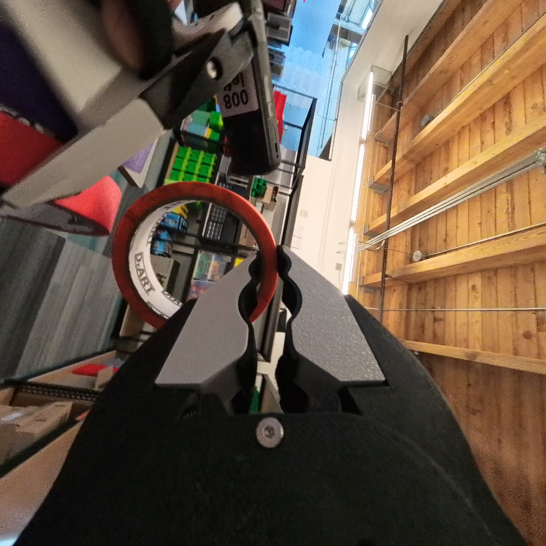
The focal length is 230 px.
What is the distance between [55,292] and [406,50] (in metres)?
5.44

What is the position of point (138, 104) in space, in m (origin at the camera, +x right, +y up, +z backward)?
(-0.056, 0.070, -0.095)

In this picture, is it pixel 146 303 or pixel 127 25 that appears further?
pixel 146 303

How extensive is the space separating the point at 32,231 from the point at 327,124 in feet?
14.96

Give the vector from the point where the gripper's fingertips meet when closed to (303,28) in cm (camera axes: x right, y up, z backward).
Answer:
(52.0, 414.3, -373.3)

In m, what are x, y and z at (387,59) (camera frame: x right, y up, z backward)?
(2.009, 3.743, -4.012)

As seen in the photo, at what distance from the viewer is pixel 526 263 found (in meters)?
1.85

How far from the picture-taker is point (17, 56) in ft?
0.26

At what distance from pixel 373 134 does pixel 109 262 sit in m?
4.81

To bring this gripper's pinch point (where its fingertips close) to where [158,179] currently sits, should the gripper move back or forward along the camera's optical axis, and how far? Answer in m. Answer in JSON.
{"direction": "forward", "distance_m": 2.692}

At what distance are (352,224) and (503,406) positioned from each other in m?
2.12

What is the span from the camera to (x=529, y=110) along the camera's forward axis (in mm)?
2088

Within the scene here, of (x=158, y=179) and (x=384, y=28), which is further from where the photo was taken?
(x=384, y=28)

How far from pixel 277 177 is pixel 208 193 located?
3797 mm

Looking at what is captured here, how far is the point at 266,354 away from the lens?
9.803 feet

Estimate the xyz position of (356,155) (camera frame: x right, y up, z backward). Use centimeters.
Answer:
(153.6, 215.3, -421.5)

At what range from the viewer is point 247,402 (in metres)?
0.21

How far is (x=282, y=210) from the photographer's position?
379.2 cm

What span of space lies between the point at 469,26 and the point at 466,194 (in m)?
2.43

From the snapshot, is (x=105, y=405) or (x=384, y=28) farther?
(x=384, y=28)

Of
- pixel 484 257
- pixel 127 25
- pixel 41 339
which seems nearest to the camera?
pixel 127 25

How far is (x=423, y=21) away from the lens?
3.48 meters

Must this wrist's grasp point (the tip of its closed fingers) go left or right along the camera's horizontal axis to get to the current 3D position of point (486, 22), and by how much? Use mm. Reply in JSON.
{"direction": "right", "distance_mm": 2394}

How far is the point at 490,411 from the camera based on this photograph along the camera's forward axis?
1882mm

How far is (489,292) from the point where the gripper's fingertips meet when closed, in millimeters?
2758

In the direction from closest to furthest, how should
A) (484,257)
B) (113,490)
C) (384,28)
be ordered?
(113,490), (484,257), (384,28)

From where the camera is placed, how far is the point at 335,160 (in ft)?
13.58
